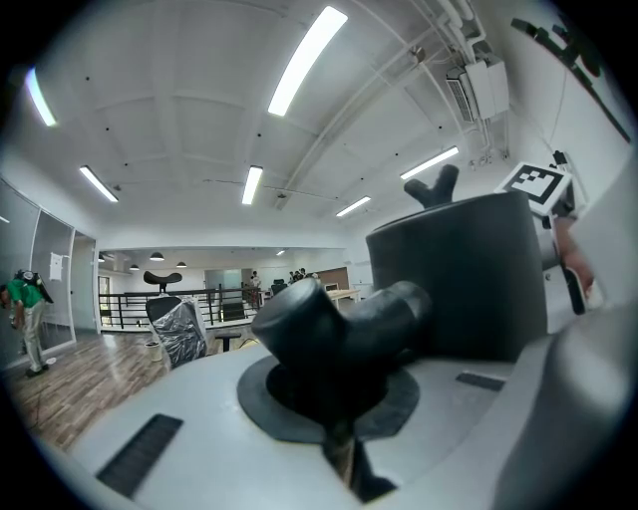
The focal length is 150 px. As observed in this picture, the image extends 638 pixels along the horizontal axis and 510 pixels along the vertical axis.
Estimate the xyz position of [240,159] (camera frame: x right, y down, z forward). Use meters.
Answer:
(-1.766, -2.127, 2.778)

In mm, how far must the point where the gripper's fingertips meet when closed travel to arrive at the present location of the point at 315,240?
5306

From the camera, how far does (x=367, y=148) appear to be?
8.796 ft

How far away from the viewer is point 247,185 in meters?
2.498

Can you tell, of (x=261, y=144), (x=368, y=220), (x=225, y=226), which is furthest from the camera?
(x=368, y=220)

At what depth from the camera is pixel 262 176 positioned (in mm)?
3389

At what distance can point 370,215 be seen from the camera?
517.0 centimetres

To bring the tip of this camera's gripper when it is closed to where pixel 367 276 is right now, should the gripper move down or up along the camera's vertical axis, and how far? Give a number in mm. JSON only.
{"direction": "down", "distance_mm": 729}

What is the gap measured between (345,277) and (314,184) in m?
4.176

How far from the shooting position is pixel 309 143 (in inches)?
103.30

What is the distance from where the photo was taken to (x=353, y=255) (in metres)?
5.900

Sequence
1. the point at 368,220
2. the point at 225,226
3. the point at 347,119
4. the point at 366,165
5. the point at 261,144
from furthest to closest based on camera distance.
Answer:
the point at 368,220 > the point at 225,226 > the point at 366,165 > the point at 261,144 > the point at 347,119

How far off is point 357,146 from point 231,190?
133.45 inches

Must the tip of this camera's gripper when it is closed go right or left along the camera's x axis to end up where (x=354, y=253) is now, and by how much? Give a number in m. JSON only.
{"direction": "right", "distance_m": 1.336}

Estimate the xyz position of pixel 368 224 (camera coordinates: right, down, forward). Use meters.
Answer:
(1.738, -1.127, 5.267)

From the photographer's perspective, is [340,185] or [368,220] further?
[368,220]

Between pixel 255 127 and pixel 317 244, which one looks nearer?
pixel 255 127

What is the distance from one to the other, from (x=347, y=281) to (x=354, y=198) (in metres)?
3.547

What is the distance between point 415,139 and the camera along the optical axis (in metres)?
2.315

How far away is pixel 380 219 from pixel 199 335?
529.0cm

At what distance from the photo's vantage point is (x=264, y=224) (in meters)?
4.486

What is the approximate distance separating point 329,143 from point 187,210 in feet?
13.119

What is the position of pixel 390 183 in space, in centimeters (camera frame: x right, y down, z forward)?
(195.2, -201.5, 376.1)

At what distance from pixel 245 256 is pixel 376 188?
16.799 feet

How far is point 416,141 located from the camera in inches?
92.80

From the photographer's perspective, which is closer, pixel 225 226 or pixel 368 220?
pixel 225 226

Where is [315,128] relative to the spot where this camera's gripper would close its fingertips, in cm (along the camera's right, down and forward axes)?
(-9.7, -233.9, 212.9)
